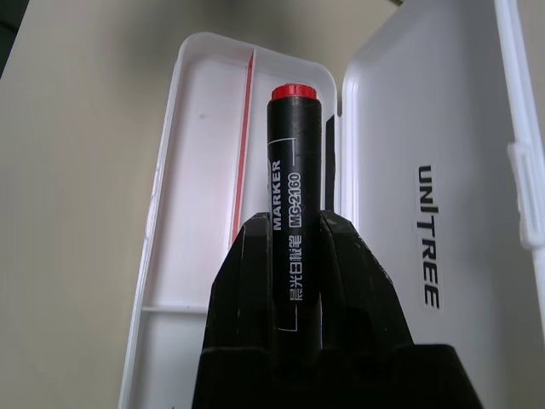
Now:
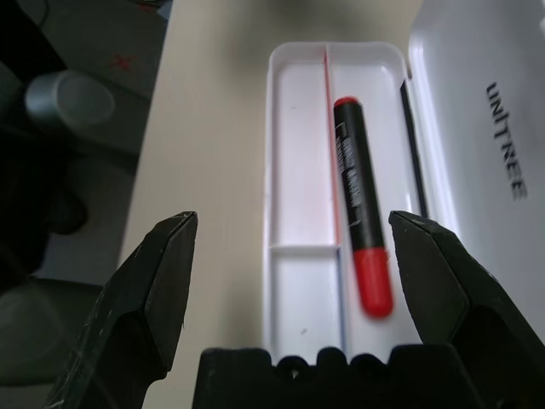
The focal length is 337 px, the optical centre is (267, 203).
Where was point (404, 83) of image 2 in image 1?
[332, 117]
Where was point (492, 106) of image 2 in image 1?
[421, 191]
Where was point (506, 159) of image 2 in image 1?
[424, 257]
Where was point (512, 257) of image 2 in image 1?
hidden
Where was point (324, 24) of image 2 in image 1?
[255, 17]
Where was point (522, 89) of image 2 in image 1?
[458, 190]
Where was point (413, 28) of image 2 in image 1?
[353, 59]
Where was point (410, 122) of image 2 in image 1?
[331, 166]
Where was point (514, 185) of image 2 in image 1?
[428, 290]
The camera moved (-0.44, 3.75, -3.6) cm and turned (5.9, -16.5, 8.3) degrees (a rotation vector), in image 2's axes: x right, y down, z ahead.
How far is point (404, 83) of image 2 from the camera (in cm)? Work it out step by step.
Match in image 1: (332, 117)
Lens distortion: small
With the camera's turn undone = (332, 117) rotated by (-5.9, 16.5, -8.3) degrees = (426, 130)
Shift in y = 130 - 83 = 47 px
Pixels from centre = 130 - 203 = -73 px
Depth = (focal length * move down - pixels from centre * move ahead) / shift = (337 * 3.75 - (-73) * (-3.6)) / 47 = (1263.75 - 262.8) / 47 = 1000.95 / 47 = 21.3 cm
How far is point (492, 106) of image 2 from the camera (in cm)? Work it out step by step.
Match in image 1: (421, 191)
Lens distortion: small
With the camera's turn undone = (421, 191) rotated by (-5.9, 16.5, -8.3) degrees = (558, 192)
Shift in y = 192 - 106 = 86 px
Pixels from centre = 192 - 203 = -11 px
Depth = (focal length * move down - pixels from centre * move ahead) / shift = (337 * 3.75 - (-11) * (-3.6)) / 86 = (1263.75 - 39.6) / 86 = 1224.15 / 86 = 14.2 cm
